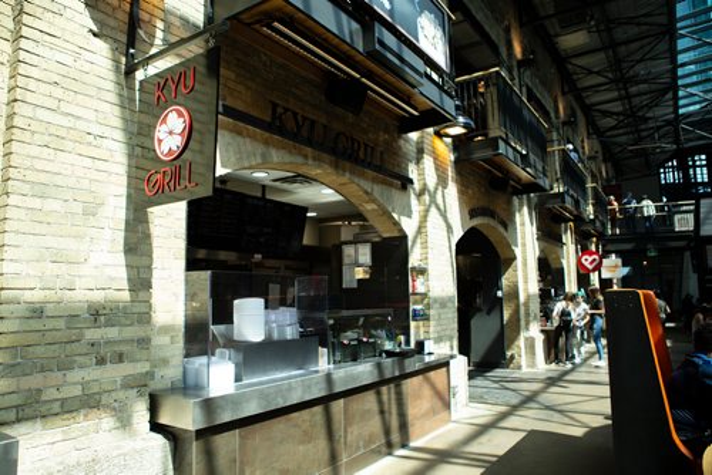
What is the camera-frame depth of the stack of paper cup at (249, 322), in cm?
423.0
